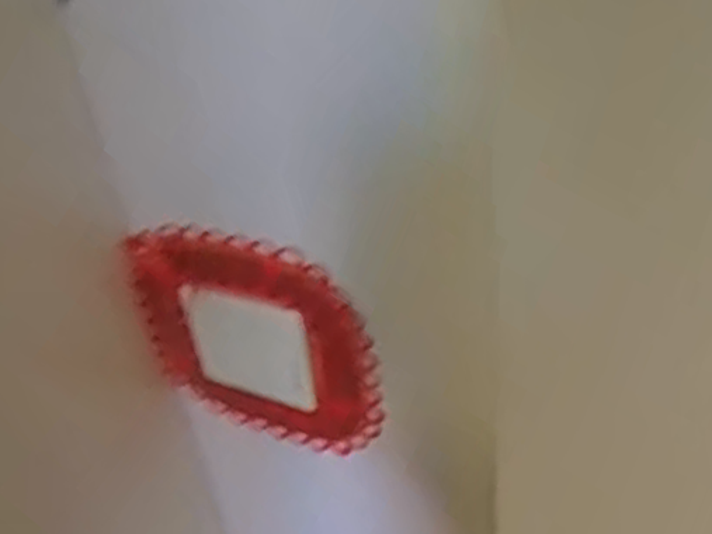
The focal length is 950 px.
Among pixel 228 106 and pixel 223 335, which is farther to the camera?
pixel 223 335

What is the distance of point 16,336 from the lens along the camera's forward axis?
1.382 feet

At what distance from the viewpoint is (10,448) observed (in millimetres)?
467

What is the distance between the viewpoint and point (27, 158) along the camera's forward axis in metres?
0.364

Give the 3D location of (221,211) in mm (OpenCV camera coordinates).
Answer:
(-76, -31, 544)

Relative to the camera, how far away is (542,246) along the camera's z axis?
531 millimetres

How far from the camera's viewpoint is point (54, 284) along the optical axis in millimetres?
432

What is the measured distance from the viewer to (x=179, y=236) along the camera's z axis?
0.569 meters

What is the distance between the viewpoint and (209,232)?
1.834ft

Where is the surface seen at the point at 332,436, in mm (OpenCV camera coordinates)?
(-16, 112, 632)

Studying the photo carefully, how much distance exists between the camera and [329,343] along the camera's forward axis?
57.3 centimetres

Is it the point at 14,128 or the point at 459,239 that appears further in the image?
the point at 459,239

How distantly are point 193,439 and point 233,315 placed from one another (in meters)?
0.142

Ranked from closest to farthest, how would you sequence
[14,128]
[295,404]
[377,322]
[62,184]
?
[14,128] → [62,184] → [377,322] → [295,404]

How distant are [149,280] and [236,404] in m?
0.114

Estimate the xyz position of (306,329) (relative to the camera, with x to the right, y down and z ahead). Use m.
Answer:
(-0.029, 0.037, 0.567)

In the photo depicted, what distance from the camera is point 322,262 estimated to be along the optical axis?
0.535 meters

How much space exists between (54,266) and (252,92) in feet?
0.460

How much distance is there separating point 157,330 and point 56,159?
26.8cm

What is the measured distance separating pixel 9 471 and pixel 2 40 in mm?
250

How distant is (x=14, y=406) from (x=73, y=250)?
0.261 feet

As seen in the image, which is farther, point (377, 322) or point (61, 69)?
point (377, 322)

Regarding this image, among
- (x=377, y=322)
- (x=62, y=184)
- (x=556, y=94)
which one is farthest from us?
(x=377, y=322)
